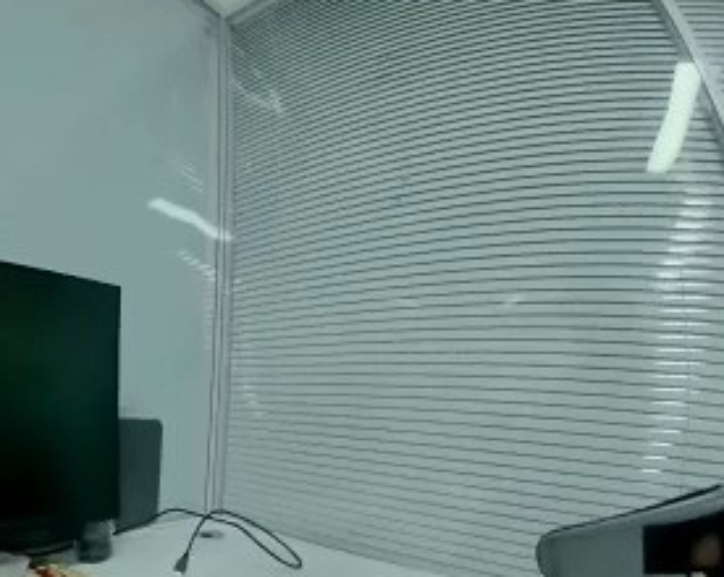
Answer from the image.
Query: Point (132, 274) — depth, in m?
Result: ~0.767 m
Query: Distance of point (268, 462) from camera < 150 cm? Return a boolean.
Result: true
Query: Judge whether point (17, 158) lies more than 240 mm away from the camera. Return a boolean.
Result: true
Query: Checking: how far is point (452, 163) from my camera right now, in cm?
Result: ~94.6 cm
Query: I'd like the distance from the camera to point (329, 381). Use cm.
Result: ~88.8 cm
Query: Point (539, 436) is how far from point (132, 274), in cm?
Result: ~86.2 cm
